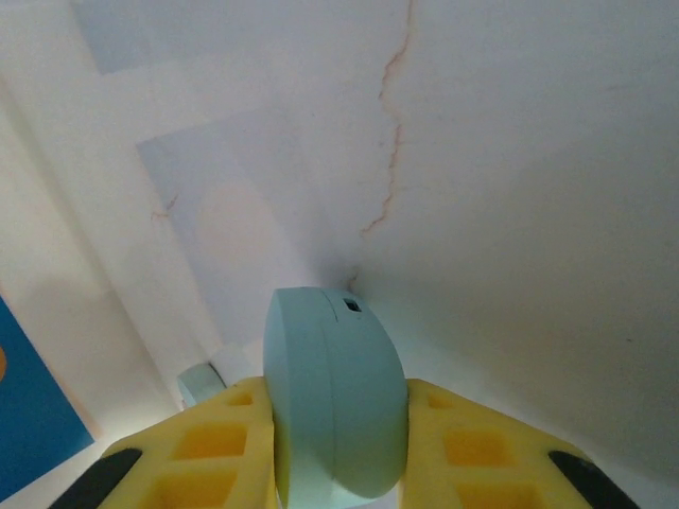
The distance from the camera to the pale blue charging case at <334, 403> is 7.3cm.
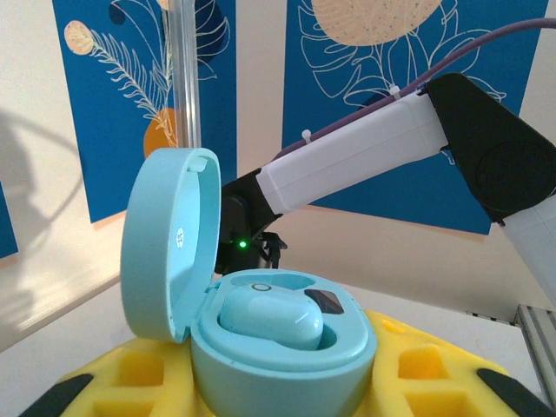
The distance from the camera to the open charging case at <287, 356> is 6.5cm.
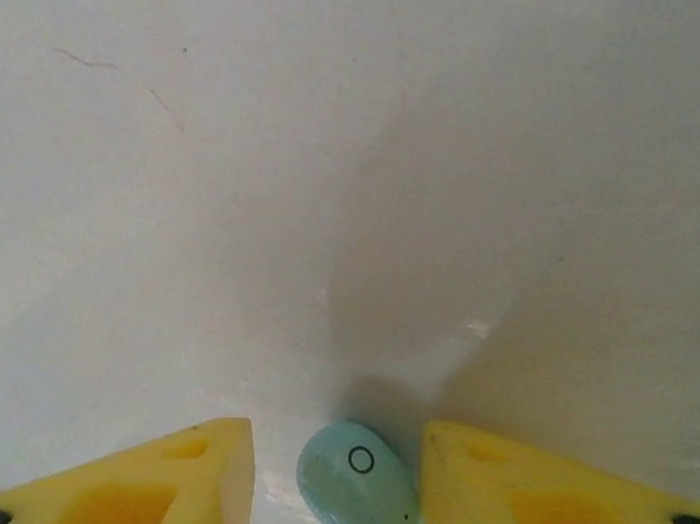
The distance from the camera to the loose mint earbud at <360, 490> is 9.3cm.
